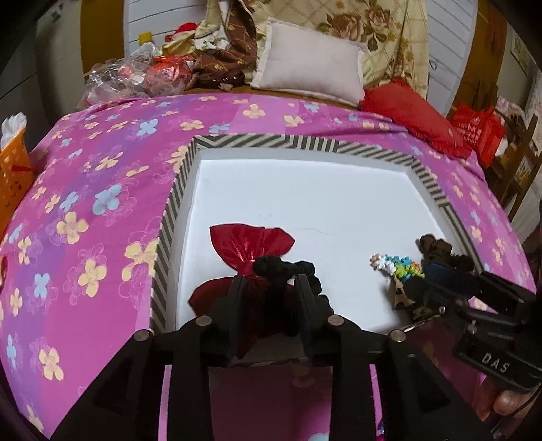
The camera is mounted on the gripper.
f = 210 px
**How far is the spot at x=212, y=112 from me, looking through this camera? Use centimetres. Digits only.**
35.1

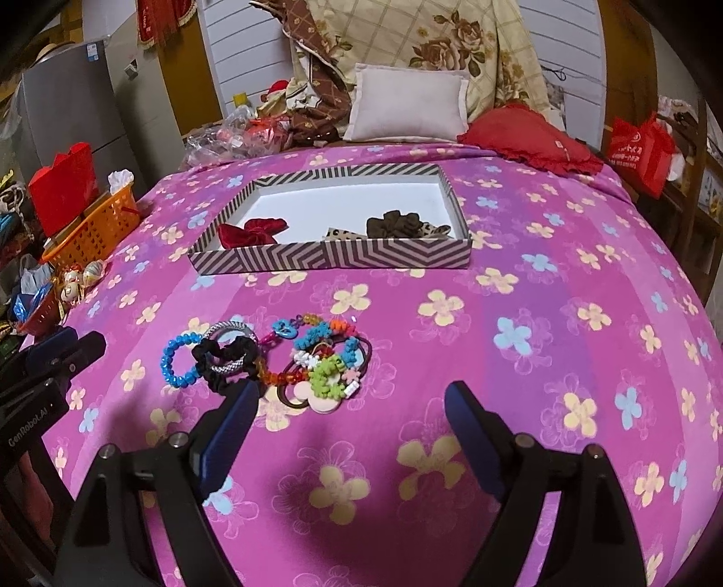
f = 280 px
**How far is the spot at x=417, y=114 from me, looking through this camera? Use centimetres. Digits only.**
69.9

